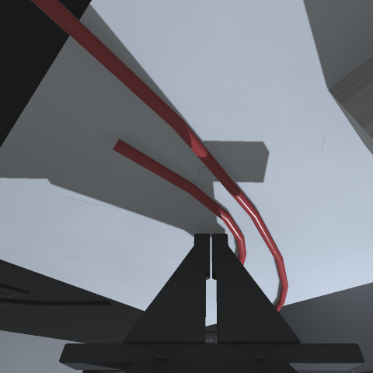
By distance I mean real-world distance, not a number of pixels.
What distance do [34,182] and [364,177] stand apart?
0.148 metres

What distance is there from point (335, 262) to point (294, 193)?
0.075 m

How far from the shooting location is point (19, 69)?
8.2 centimetres

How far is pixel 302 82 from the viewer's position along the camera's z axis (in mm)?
72

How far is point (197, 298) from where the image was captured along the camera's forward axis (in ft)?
0.331

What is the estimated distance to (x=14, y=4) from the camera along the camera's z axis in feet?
0.229

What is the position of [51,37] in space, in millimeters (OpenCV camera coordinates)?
(-39, -44, 74)

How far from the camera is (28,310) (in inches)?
9.63

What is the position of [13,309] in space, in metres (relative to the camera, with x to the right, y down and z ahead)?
(-0.163, 0.118, 0.244)

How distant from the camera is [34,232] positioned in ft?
0.476

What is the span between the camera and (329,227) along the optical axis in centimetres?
11.9

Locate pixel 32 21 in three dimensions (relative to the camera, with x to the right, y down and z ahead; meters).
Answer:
(-0.043, -0.047, 0.072)

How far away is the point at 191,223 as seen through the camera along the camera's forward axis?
0.127 m

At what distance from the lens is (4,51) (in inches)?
3.11
